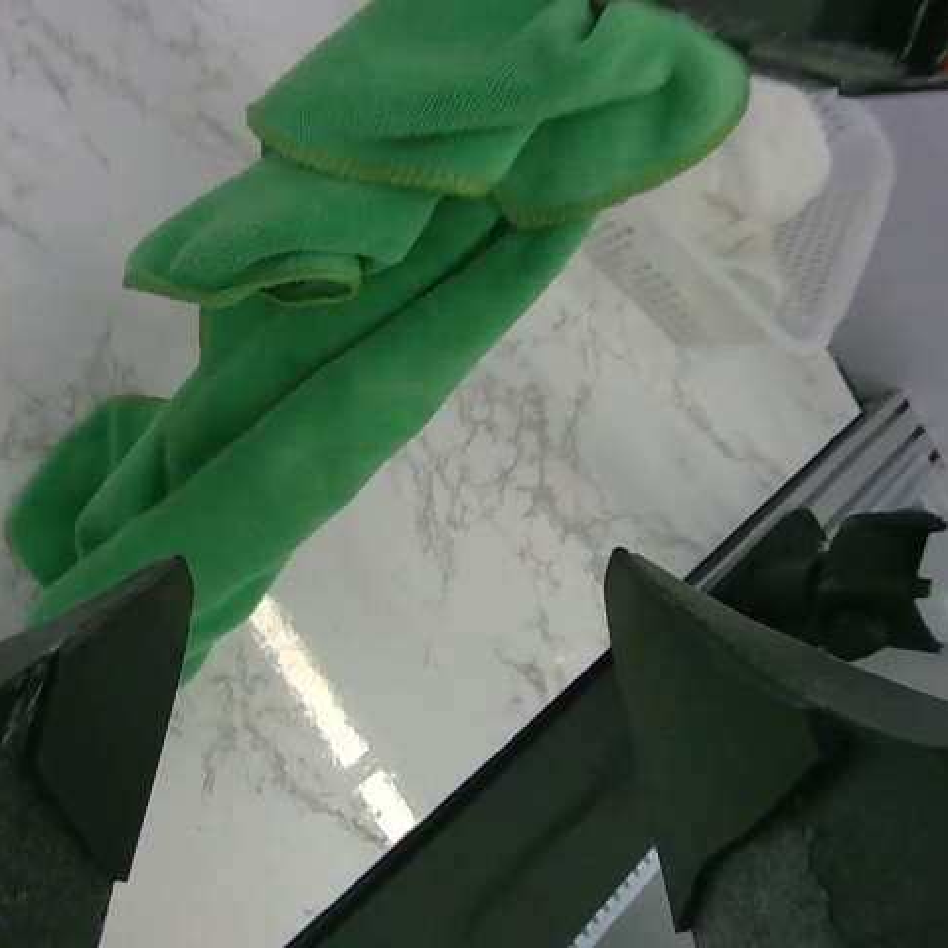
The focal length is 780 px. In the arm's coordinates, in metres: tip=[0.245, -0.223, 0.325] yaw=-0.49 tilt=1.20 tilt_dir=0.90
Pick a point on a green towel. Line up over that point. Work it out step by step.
Green towel: at (451, 143)
Spot straight below the gripper: (164, 654)
Offset right in the image: about 0.020 m
Offset up in the image: about 0.113 m
Image right, in the arm's axes = (cos(yaw), sin(yaw)) = (cos(-0.49), sin(-0.49)) = (0.882, -0.471)
Image up, in the arm's axes = (-sin(yaw), cos(yaw)) = (0.471, 0.882)
Move = offset right * image right + offset up * image up = 0.020 * (0.882, -0.471) + 0.113 * (0.471, 0.882) = (0.071, 0.090) m
Goal = tip + move = (0.245, -0.223) + (0.071, 0.090) = (0.316, -0.133) m
Distance to move = sqrt(0.071^2 + 0.090^2) = 0.115 m
Lined up before the move (within 0.02 m)? 0.115 >= 0.02, so no
